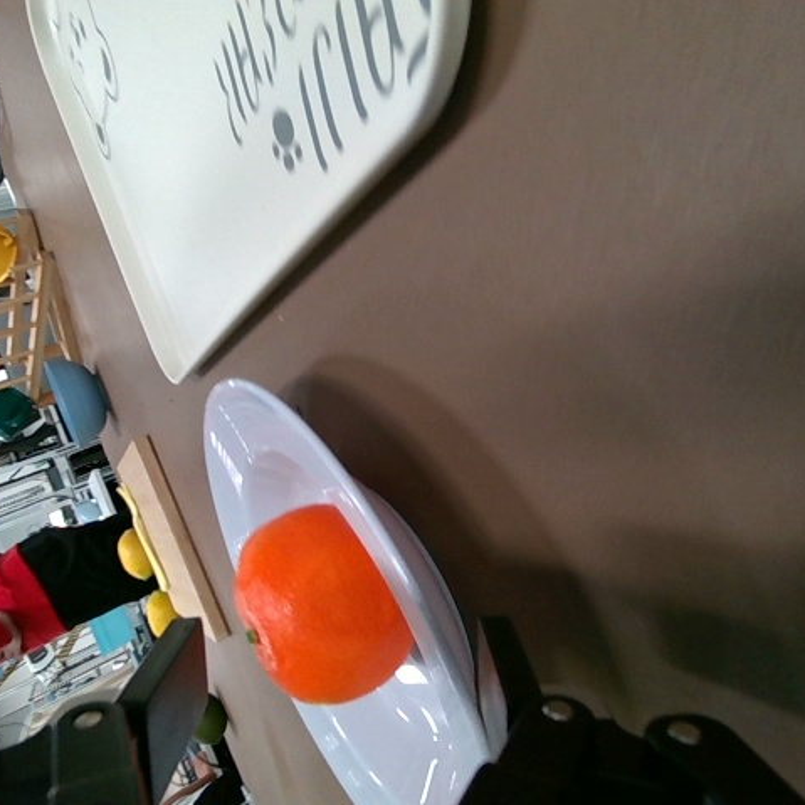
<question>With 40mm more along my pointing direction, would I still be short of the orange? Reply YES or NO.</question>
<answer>YES</answer>
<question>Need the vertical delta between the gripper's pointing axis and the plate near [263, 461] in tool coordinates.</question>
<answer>up: 21mm</answer>
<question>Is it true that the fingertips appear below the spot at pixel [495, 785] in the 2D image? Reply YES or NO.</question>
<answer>NO</answer>
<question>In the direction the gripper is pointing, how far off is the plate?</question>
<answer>123mm</answer>
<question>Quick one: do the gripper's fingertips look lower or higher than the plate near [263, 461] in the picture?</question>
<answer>lower</answer>
